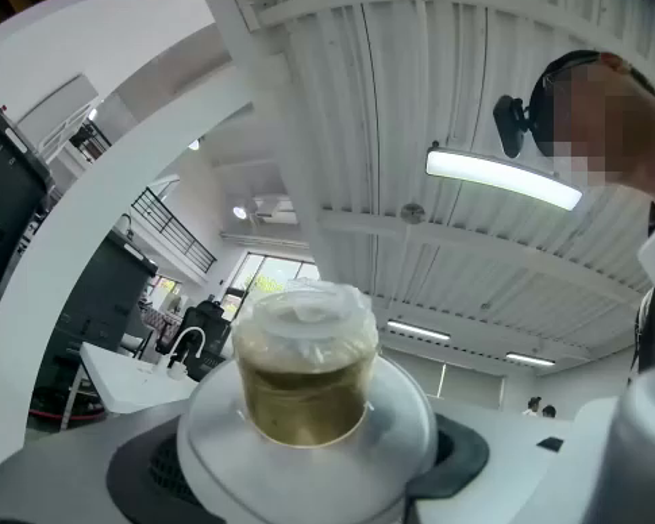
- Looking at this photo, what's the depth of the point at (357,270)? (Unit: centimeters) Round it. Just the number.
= 333
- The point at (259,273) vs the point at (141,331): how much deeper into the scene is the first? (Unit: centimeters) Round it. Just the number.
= 606
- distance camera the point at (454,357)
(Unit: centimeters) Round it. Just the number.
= 447
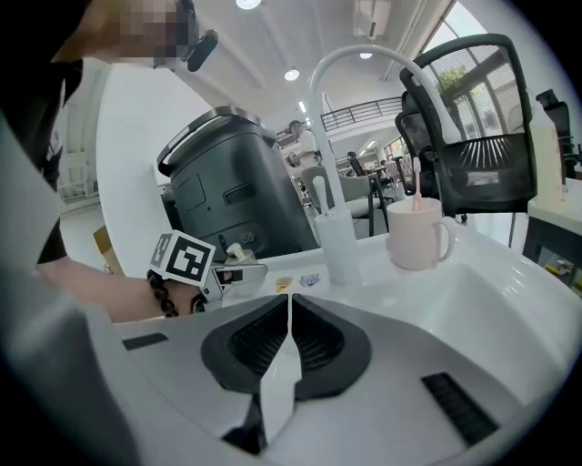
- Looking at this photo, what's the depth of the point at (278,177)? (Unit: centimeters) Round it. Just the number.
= 51
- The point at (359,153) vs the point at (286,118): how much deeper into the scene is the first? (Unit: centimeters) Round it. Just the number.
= 78
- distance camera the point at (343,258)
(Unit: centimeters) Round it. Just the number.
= 20
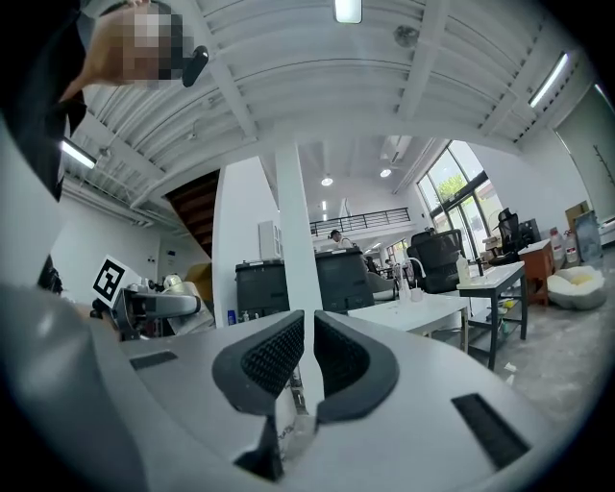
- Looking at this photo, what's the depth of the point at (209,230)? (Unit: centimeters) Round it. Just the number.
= 246
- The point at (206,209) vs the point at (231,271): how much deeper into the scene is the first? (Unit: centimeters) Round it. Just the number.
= 79
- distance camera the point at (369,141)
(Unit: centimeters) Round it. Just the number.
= 481
